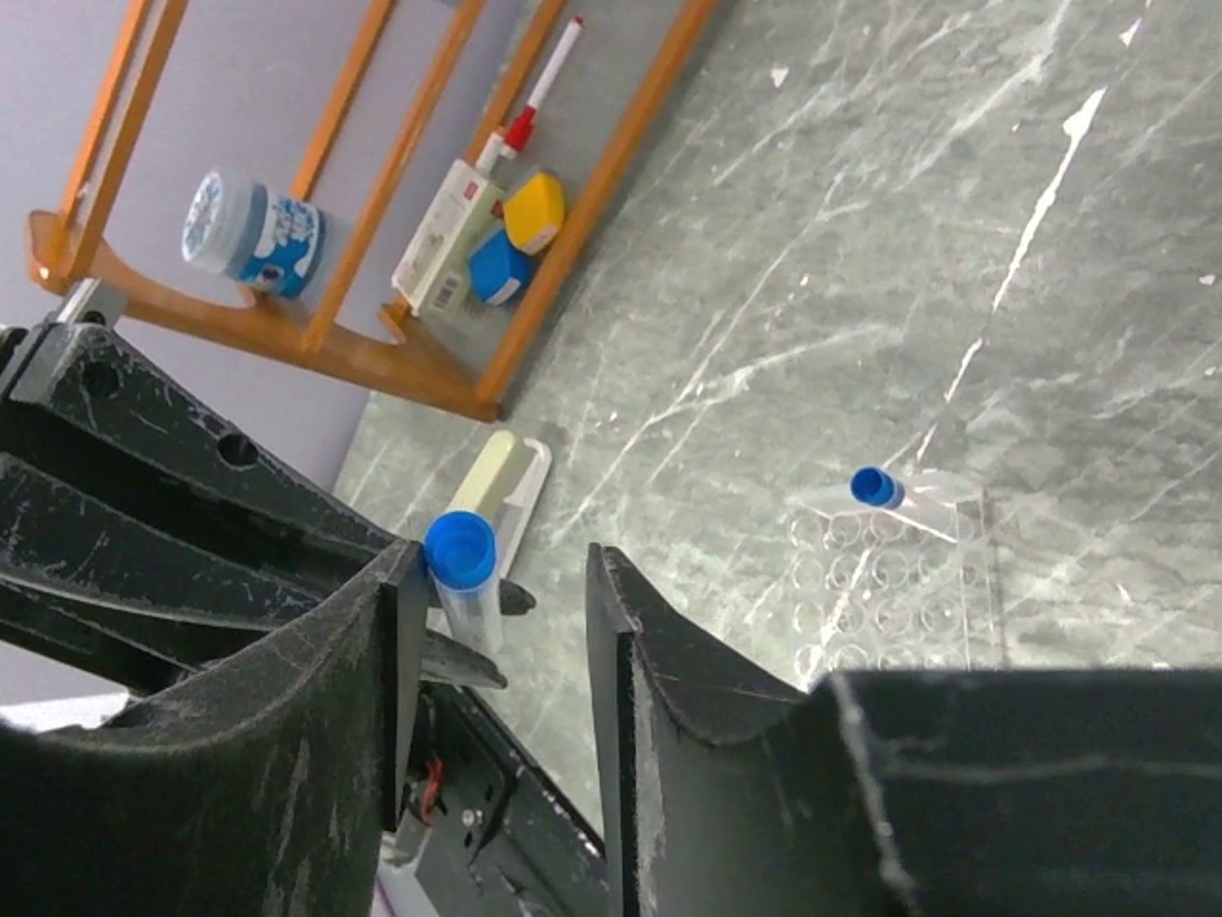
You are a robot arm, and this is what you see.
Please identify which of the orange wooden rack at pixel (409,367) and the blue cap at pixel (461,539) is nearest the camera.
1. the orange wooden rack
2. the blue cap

2.

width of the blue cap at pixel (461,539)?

1.2 cm

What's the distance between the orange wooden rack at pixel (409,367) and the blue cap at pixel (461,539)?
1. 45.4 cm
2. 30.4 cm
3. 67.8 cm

1.

